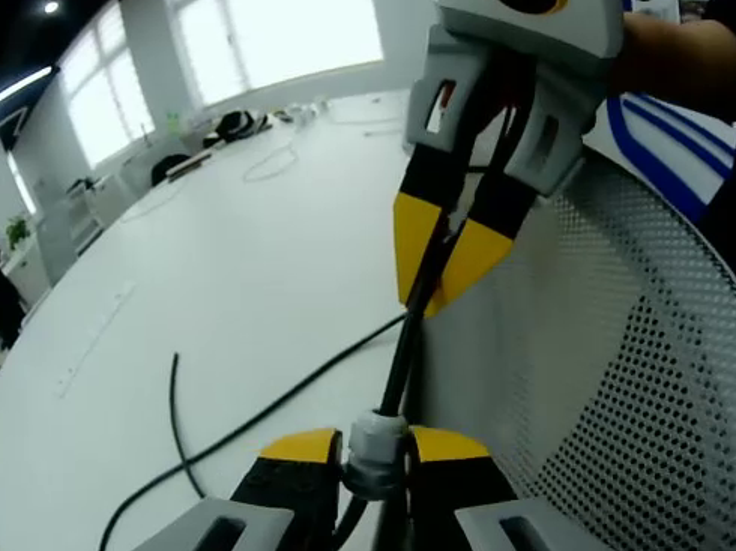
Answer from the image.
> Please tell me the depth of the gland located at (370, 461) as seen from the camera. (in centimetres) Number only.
9.5
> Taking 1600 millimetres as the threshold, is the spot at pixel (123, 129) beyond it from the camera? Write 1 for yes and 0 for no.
1
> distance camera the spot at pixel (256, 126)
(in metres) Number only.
1.312
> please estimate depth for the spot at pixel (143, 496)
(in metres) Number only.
0.217
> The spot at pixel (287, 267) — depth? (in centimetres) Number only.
46.8
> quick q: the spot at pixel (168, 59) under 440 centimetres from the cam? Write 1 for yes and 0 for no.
1
